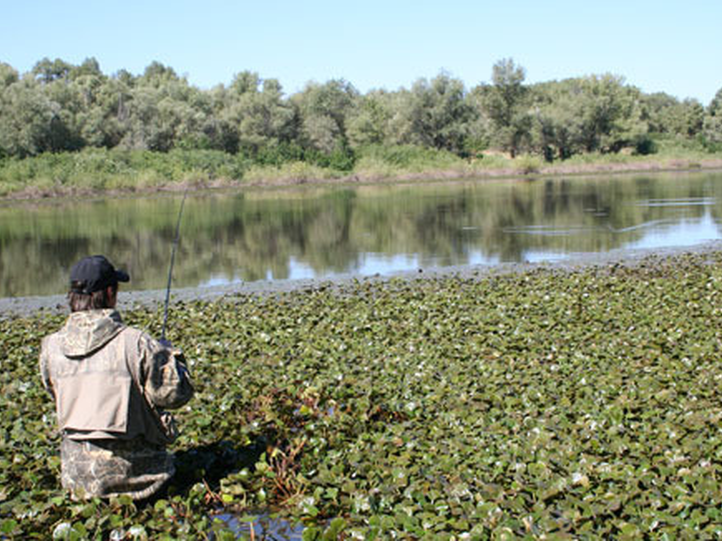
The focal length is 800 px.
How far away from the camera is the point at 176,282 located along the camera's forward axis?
20.0m

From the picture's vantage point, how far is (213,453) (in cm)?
722

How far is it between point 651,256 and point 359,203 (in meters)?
27.2

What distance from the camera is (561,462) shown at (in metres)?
6.42

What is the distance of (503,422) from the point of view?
744 centimetres

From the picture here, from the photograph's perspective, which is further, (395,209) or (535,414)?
(395,209)

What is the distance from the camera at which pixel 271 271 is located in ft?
69.3

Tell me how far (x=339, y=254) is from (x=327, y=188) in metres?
42.6

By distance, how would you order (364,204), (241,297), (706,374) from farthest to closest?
(364,204), (241,297), (706,374)

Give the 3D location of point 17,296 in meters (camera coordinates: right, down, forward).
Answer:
(-8.07, 0.60, 18.95)

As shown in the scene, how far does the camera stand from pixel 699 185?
2078 inches

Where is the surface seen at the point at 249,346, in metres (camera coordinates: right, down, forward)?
(-1.57, 1.07, 11.34)

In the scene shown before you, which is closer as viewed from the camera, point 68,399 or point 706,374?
point 68,399

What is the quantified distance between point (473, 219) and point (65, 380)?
94.2 ft

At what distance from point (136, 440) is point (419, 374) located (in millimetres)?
4092

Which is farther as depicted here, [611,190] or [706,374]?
[611,190]

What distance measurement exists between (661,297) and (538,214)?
22513mm

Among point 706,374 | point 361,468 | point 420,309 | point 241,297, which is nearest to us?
point 361,468

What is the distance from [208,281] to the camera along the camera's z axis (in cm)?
1991

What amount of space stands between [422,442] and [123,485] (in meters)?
2.65

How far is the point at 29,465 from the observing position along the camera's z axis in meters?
7.10

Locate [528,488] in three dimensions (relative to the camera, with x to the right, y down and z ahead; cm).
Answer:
(126, 164, 599)

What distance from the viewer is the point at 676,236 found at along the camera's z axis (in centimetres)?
2482
